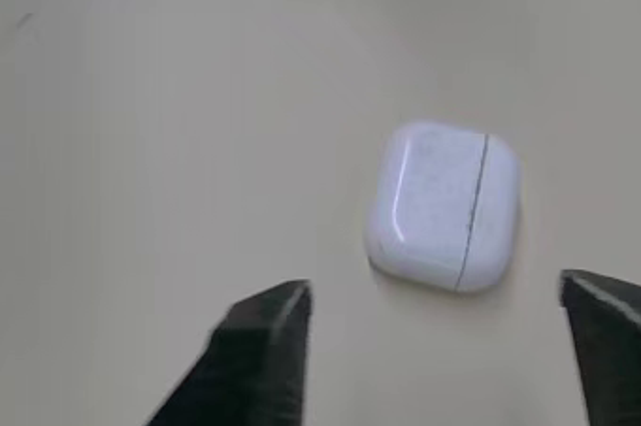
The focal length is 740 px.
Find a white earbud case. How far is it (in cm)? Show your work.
Position in the image: (442, 204)
Edges: (428, 285), (467, 129)
Span in pixels = sqrt((467 - 428)^2 + (285 - 129)^2) = 161 px
Real span ≈ 4.8 cm
Distance = focal length * real span / span in pixels = 740 * 4.8 / 161 = 22.1 cm
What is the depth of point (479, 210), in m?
0.208
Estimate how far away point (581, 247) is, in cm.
23.0
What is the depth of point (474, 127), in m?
0.244
